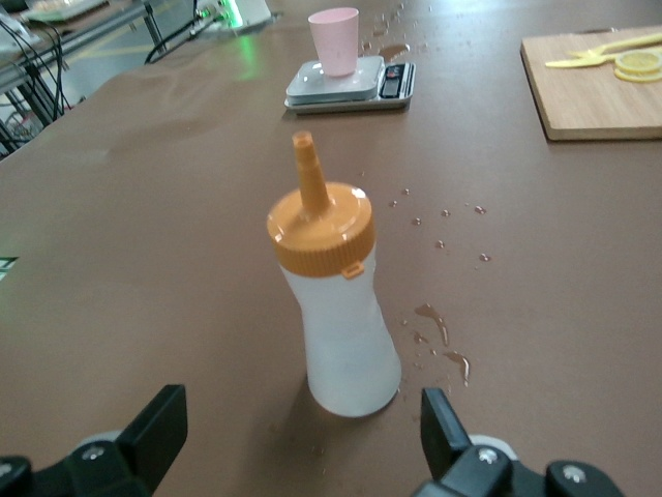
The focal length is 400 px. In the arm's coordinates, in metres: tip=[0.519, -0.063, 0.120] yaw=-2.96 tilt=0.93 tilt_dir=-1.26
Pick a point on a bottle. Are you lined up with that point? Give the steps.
Bottle: pixel (336, 311)
Spot straight below the gripper: (350, 487)
Offset right in the image: about 0.012 m (measured in the arm's xy plane; from this camera angle, the point appears left of the landing spot)
Offset up in the image: about 0.052 m
Image right, in the arm's axes = (cos(yaw), sin(yaw)) = (cos(-2.96), sin(-2.96)) = (-0.984, -0.181)
Image up, in the arm's axes = (-sin(yaw), cos(yaw)) = (0.181, -0.984)
Move = offset right * image right + offset up * image up = 0.012 * (-0.984, -0.181) + 0.052 * (0.181, -0.984) = (-0.002, -0.053) m
Goal = tip + move = (0.519, -0.063) + (-0.002, -0.053) = (0.517, -0.116) m
Distance to move = sqrt((-0.002)^2 + (-0.053)^2) = 0.053 m
Lined up (within 0.02 m)? 0.053 >= 0.02, so no
